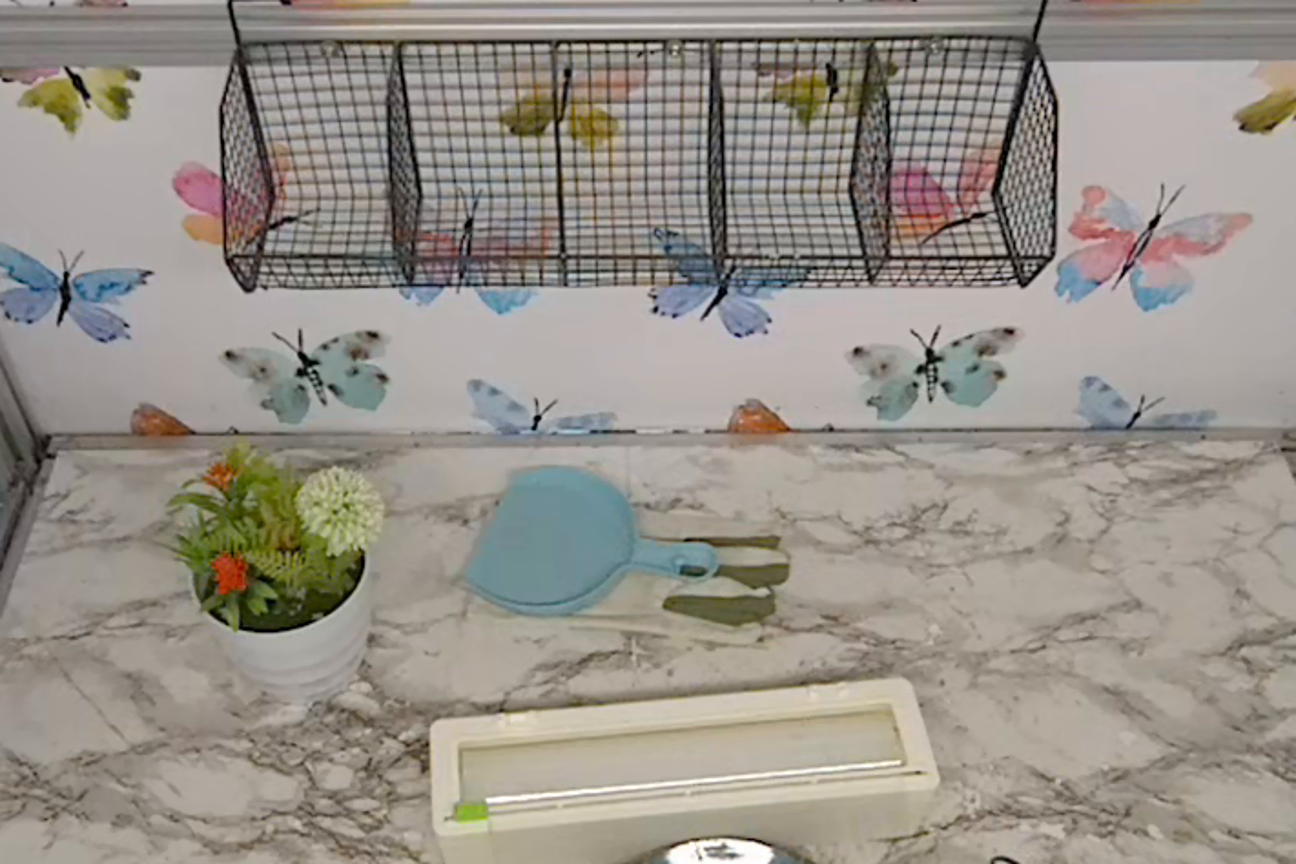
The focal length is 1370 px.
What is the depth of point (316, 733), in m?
1.04
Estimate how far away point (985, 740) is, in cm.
104.2
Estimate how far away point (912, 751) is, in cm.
93.8
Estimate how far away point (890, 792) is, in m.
0.93
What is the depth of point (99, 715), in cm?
105.3
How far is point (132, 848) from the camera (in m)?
0.98
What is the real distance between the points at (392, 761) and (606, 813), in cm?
19.3
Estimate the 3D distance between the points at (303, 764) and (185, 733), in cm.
9.7
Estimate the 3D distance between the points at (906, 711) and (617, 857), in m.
0.23
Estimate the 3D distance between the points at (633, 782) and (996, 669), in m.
0.33
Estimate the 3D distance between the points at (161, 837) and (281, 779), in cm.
9.3
